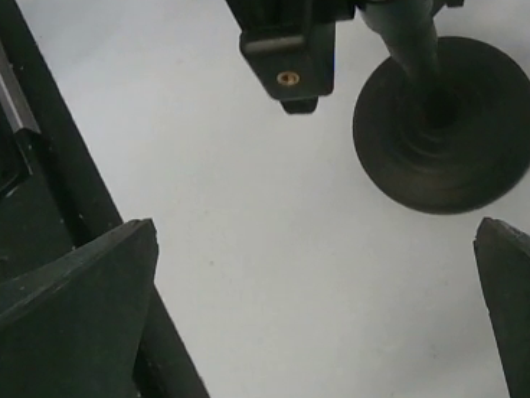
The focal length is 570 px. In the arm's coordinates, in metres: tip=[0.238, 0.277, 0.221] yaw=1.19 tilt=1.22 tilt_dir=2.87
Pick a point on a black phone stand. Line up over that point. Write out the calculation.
Black phone stand: pixel (448, 111)
Where the gripper would land: (417, 296)
Gap right in the image ≈ 0.027 m
Gap up in the image ≈ 0.107 m
Image right, in the arm's axes = (cos(yaw), sin(yaw)) = (cos(1.19), sin(1.19)) = (0.372, 0.928)
Image up, in the arm's axes = (-sin(yaw), cos(yaw)) = (-0.928, 0.372)
Move = gap right * image right + gap up * image up = 0.027 * (0.372, 0.928) + 0.107 * (-0.928, 0.372) = (-0.089, 0.065) m
Target = tip + move = (0.238, 0.277) + (-0.089, 0.065) = (0.149, 0.342) m
Length of the move = sqrt((-0.089)^2 + 0.065^2) = 0.110 m
Lined up before moving (within 0.02 m)? 0.110 >= 0.02, so no
